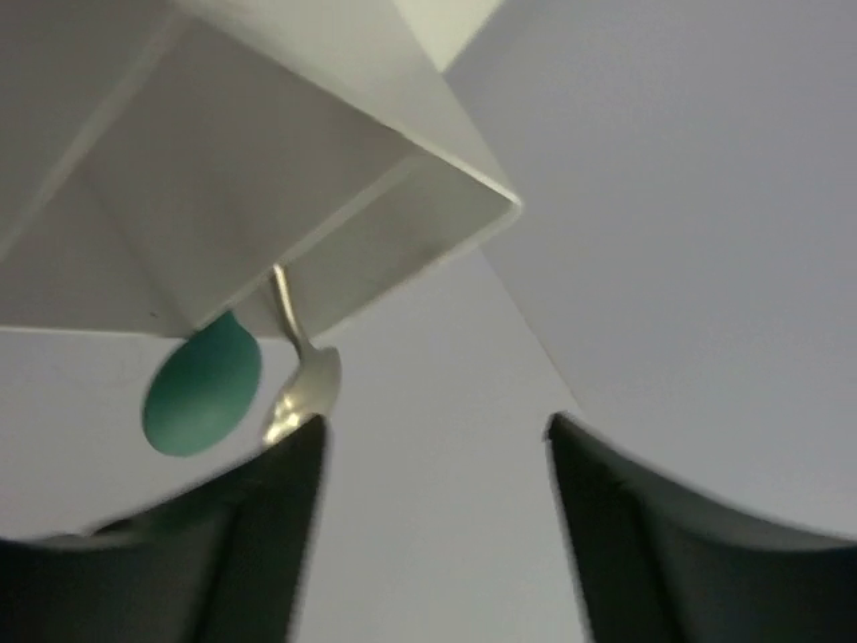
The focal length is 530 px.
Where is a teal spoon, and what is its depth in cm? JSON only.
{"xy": [201, 389], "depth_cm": 15.7}
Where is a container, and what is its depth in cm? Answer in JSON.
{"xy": [268, 173], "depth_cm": 12.9}
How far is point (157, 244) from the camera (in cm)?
14.2
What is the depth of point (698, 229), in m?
0.399
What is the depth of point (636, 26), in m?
0.355
